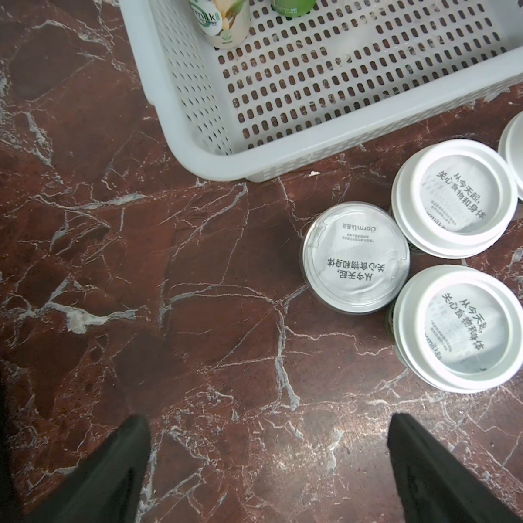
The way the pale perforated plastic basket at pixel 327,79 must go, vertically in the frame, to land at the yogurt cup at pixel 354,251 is down.
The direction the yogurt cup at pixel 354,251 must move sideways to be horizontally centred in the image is left.
